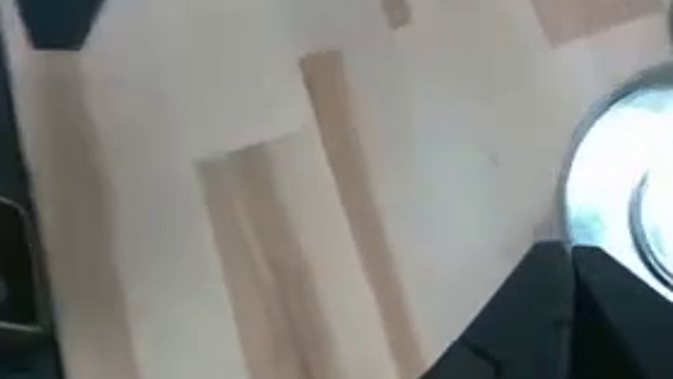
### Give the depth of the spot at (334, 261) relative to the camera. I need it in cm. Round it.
It's roughly 26cm from the lens.

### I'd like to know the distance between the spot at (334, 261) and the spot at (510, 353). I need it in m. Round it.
About 0.19m.

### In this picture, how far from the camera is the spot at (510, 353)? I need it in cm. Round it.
Approximately 7cm.

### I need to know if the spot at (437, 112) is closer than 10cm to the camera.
No.

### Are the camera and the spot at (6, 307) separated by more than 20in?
No.

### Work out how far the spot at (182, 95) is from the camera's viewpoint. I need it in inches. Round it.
The spot at (182, 95) sits about 11in away.

